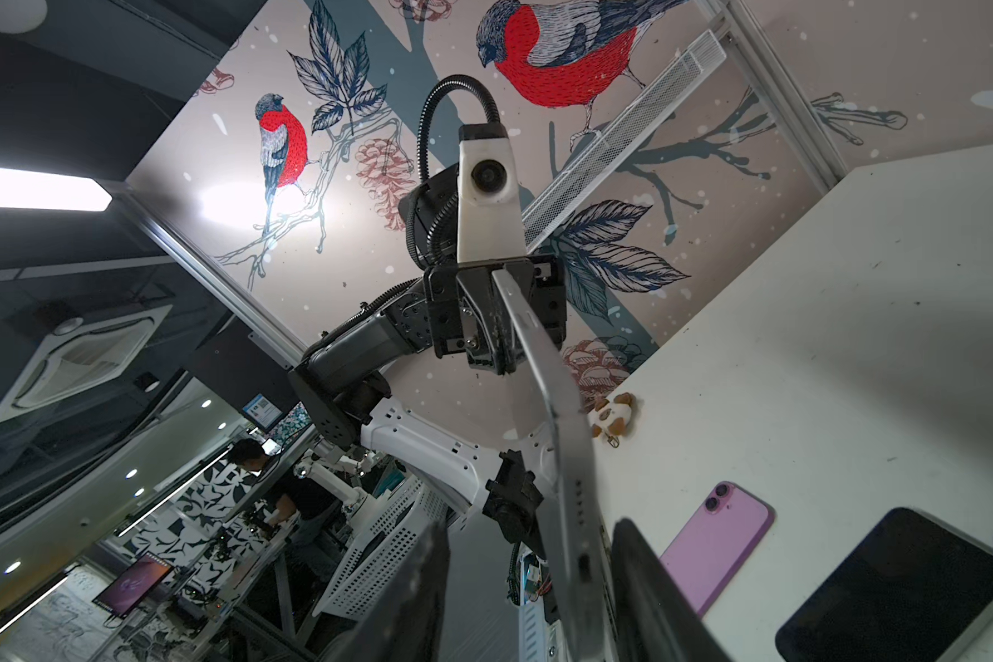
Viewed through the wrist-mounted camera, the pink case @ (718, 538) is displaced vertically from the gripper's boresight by 27 cm down.
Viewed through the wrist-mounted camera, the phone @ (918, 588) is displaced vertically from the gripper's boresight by 18 cm down.
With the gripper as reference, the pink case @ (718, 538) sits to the right.
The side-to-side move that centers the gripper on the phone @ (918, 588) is 27 cm to the right.
